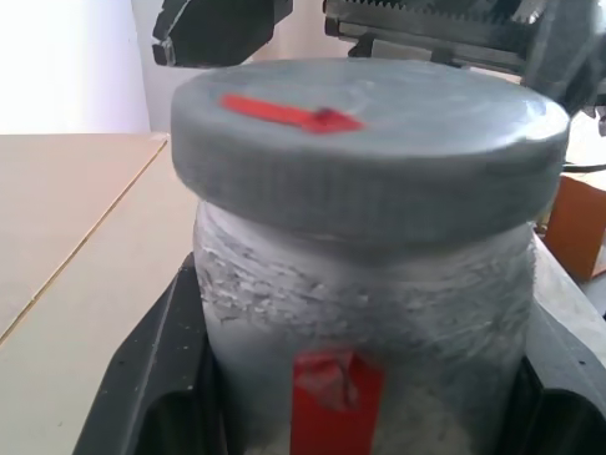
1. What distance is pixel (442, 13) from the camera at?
5.1 in
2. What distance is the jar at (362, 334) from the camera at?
2.2 in
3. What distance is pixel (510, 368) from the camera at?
2.5 in
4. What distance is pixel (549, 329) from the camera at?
2.8 in
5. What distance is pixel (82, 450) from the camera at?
2.2 in
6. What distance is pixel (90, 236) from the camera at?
17.4 in
